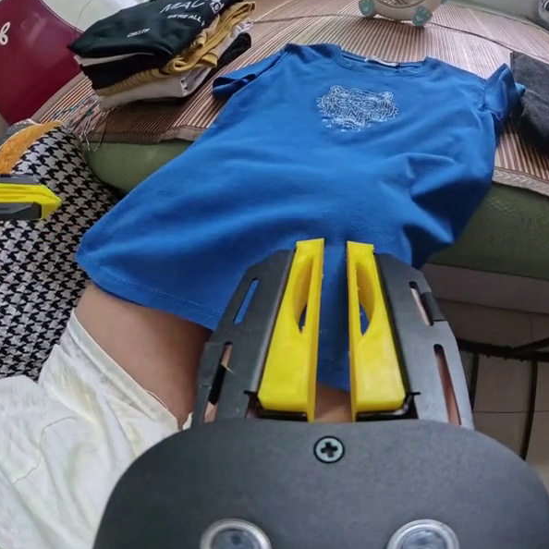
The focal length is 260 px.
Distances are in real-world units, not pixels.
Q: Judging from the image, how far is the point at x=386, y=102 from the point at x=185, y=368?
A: approx. 48.0 cm
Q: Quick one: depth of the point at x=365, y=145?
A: approx. 31.5 cm
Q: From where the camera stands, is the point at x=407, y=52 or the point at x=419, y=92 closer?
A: the point at x=419, y=92
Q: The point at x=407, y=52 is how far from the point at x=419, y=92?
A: approx. 21.4 cm
